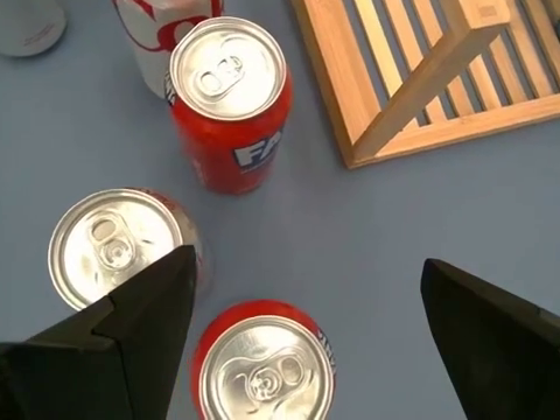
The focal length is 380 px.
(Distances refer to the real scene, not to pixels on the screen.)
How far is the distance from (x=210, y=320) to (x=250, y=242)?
0.204 feet

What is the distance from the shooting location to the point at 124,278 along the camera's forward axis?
0.504 ft

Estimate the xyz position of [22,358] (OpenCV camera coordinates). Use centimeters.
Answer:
(-2.6, 1.5, 3.7)

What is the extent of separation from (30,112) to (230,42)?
0.196 m

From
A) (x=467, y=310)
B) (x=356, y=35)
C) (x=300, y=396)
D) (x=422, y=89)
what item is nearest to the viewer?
(x=467, y=310)

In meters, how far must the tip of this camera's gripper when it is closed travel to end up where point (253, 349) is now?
0.065

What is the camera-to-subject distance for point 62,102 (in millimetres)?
289

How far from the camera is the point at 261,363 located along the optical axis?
155 mm

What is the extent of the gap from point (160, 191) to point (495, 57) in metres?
0.305

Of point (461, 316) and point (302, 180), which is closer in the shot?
point (461, 316)

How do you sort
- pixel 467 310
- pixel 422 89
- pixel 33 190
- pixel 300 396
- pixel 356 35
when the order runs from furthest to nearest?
pixel 356 35 → pixel 33 190 → pixel 422 89 → pixel 300 396 → pixel 467 310

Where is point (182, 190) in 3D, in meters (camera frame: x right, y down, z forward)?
(-0.073, -0.014, 0.284)

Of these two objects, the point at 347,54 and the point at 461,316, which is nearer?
the point at 461,316

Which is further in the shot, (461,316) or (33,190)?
(33,190)

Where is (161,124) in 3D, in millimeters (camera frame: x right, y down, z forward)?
(-92, -67, 293)

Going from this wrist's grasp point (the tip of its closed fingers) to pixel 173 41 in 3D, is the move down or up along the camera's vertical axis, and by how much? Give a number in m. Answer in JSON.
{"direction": "up", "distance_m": 0.117}

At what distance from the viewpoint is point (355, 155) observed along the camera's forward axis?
0.282 meters

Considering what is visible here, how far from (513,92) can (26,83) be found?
15.73 inches

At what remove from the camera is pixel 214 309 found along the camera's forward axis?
0.269m

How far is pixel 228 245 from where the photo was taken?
0.279m

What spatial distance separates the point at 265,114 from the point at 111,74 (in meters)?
0.184

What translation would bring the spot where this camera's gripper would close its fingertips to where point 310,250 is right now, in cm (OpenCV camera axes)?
(1.3, 1.2, 17.5)

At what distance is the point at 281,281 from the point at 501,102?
244 mm

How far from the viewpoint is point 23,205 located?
0.271m

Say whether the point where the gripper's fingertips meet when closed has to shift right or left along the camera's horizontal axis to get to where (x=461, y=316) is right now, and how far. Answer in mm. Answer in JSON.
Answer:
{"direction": "right", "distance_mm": 31}

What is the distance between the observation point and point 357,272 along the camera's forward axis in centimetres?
28.4

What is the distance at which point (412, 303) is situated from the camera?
0.282 meters
